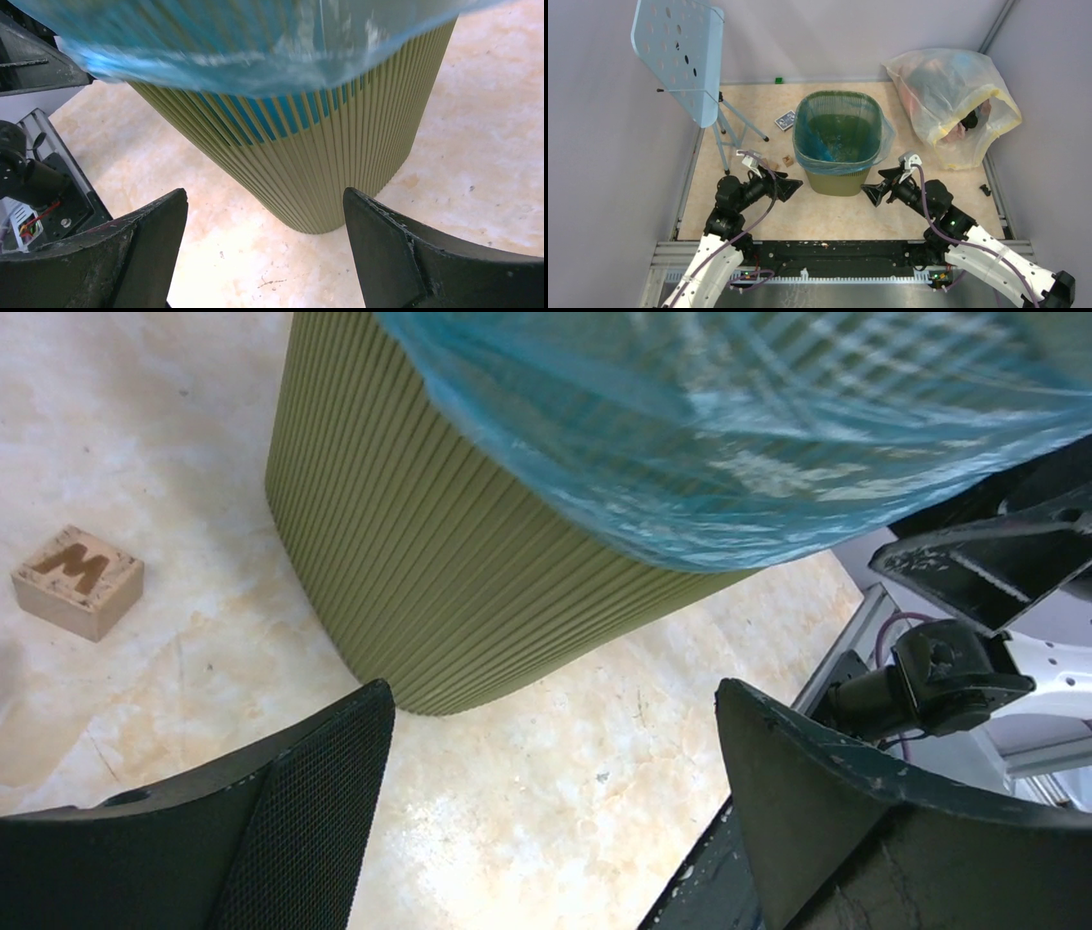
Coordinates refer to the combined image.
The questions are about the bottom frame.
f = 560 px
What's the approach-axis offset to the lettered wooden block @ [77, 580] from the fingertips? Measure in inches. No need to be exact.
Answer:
3
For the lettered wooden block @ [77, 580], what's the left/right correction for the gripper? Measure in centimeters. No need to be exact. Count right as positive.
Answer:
-19
